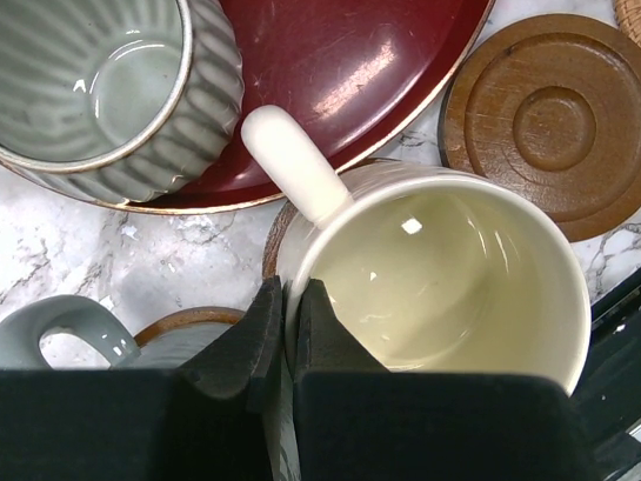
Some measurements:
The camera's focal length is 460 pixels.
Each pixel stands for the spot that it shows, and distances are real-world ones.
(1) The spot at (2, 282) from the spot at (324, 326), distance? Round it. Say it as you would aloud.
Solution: Twenty-one centimetres
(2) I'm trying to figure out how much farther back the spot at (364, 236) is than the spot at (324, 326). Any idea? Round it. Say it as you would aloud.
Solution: Seven centimetres
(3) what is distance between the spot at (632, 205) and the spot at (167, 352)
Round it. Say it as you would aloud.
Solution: Twenty-two centimetres
